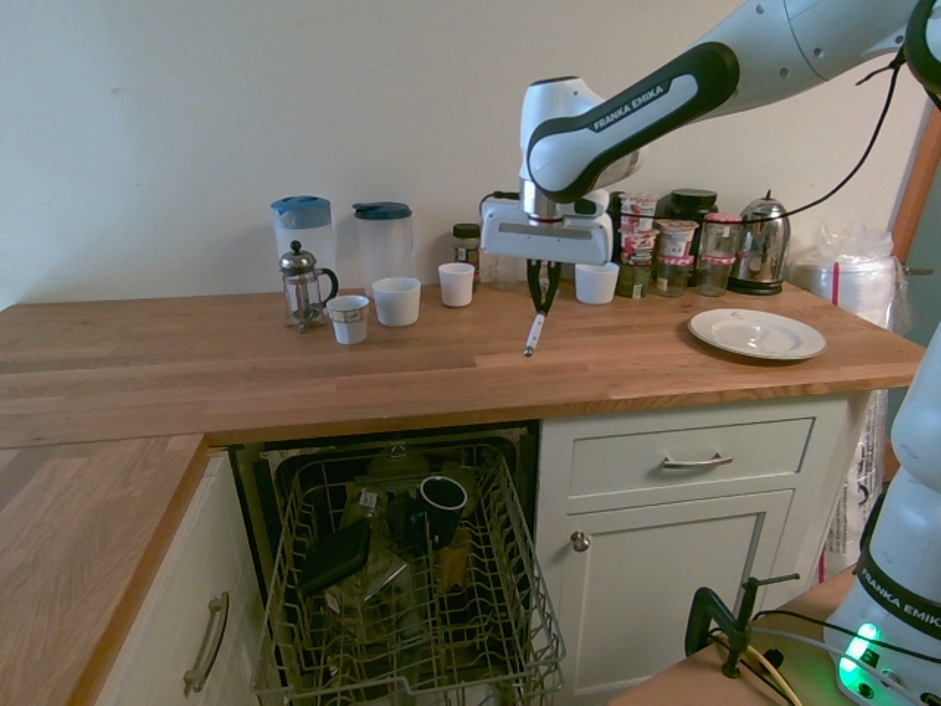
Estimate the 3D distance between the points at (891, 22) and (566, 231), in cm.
43.6
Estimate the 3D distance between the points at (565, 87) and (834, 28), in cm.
31.3
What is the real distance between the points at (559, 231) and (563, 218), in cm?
2.3
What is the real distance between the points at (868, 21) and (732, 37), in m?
0.108
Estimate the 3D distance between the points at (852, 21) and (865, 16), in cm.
1.0
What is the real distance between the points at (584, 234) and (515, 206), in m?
0.112
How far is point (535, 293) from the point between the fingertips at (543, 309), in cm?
3.7
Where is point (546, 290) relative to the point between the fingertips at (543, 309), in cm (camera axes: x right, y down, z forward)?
0.1, -2.8, -3.2
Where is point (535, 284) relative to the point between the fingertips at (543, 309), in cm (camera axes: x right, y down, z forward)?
-1.5, -3.7, -3.1
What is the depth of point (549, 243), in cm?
88.1
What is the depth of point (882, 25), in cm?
50.5
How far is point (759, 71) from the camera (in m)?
0.563
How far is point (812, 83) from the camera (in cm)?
57.1
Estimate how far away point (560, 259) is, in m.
0.889
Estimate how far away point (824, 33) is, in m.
0.522
